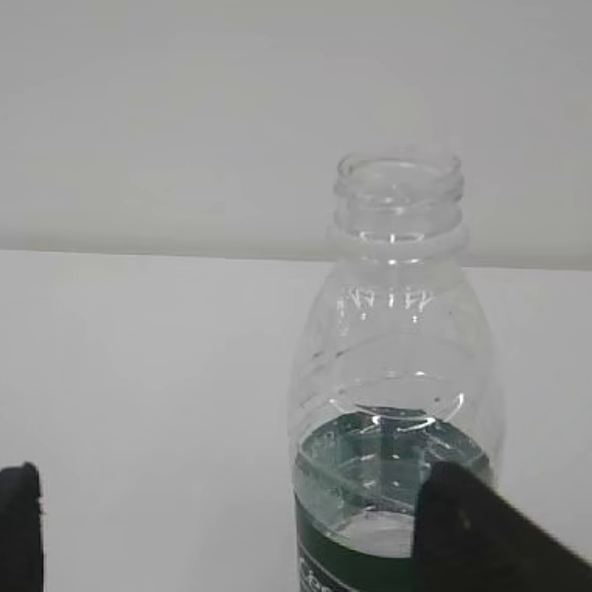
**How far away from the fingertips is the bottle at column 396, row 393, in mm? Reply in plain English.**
Distance from the fingertips to the bottle at column 396, row 393: 81mm.

